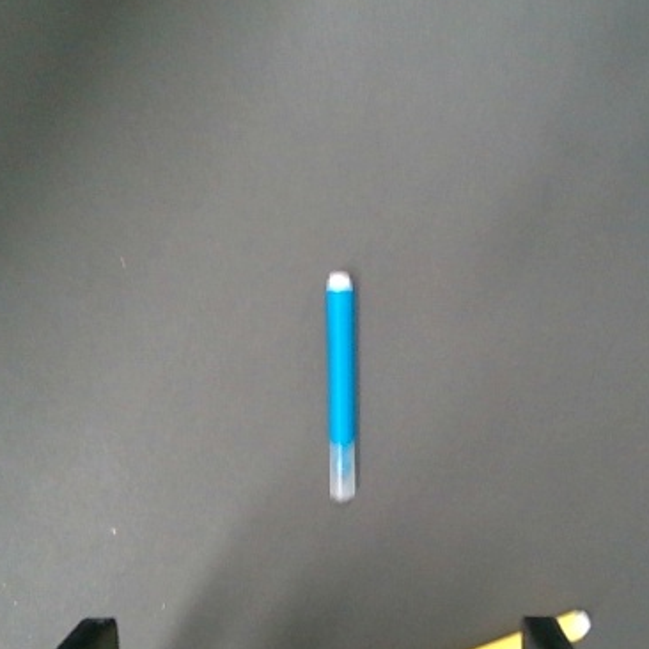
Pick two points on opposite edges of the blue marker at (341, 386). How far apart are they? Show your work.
Actual span ≈ 13.8 cm
Endpoints: (339, 272), (344, 500)
Span in the image = √((344 - 339)² + (500 - 272)²) = 228 px
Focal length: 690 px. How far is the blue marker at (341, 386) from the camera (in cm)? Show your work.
Distance from the camera = focal length · actual span / span in the image = 690 · 13.8 / 228 = 41.8 cm
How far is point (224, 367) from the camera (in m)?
0.411
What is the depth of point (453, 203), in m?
0.393
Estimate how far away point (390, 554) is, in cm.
43.3
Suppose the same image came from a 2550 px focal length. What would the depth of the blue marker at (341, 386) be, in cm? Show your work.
Distance from the camera = focal length · actual span / span in the image = 2550 · 13.8 / 228 = 154.3 cm
